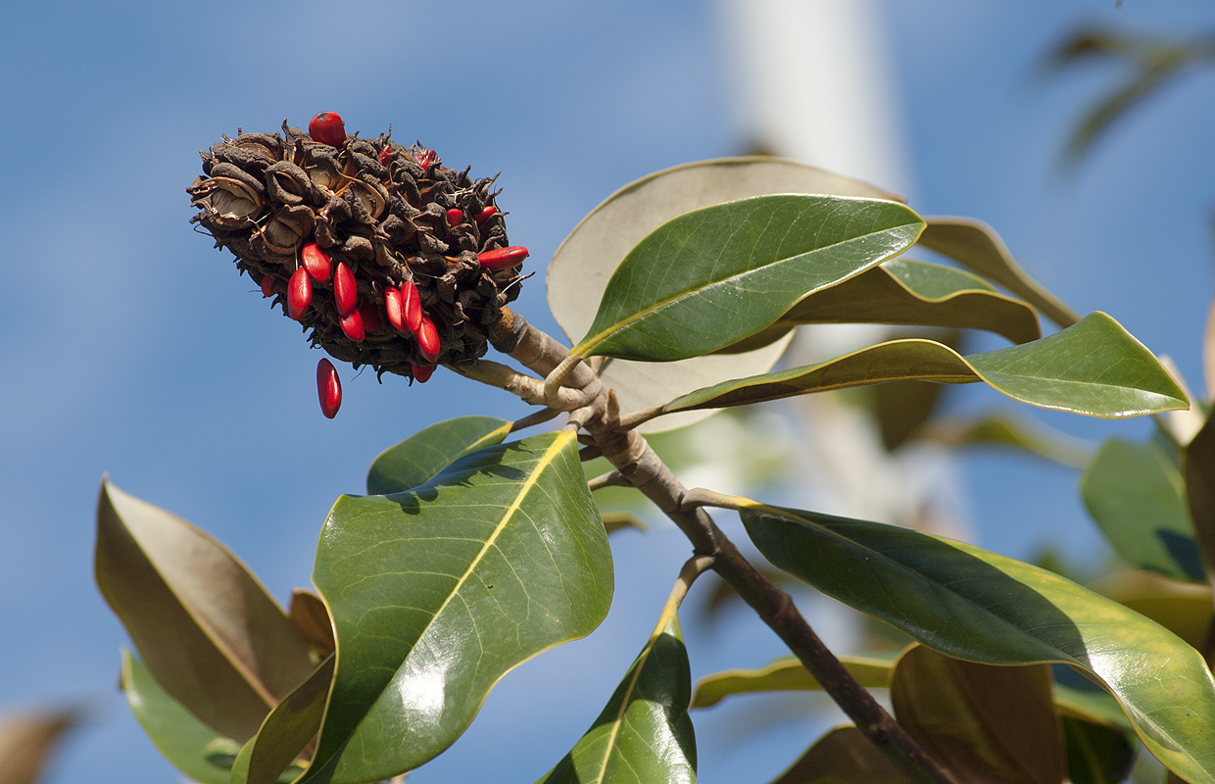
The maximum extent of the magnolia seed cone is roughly 3.5 inches.
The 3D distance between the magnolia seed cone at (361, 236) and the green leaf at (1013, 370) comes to 6.9 inches.
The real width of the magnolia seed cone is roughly 2.3 inches.
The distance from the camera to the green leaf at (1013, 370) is 14.8 inches.
